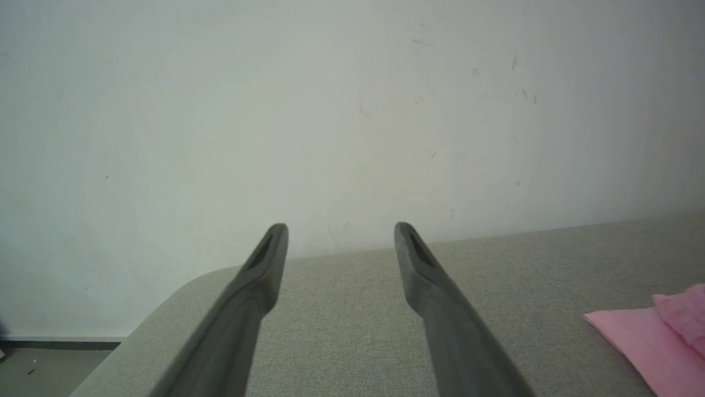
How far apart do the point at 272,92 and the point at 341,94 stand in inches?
4.97

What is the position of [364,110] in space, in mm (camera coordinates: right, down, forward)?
(23, -147, 491)

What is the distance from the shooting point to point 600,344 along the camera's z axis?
0.700 ft

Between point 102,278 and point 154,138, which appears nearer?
point 154,138

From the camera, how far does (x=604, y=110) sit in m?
0.45

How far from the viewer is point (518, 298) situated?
28.4cm

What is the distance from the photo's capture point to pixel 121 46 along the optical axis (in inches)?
19.31

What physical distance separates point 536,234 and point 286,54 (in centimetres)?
49.5

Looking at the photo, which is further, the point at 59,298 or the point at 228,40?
the point at 59,298

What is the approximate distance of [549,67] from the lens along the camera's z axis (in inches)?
17.11

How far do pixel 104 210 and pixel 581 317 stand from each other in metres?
0.91

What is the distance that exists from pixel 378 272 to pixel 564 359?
0.23 metres

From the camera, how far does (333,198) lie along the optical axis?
1.860 feet

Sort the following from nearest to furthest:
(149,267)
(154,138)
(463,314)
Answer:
(463,314) < (154,138) < (149,267)

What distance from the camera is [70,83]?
1.730 ft

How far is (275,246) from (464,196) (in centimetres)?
51.8

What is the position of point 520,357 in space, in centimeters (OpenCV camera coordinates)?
(14.2, 13.9, 22.1)

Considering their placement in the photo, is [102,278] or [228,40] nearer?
[228,40]

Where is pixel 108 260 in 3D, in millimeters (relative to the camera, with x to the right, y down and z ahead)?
(-649, 185, 698)

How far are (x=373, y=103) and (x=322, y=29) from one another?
14.9 centimetres

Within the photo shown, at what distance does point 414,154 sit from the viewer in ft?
1.69

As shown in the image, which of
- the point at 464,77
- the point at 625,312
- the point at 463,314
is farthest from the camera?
the point at 464,77

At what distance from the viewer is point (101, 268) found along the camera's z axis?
2.335 ft
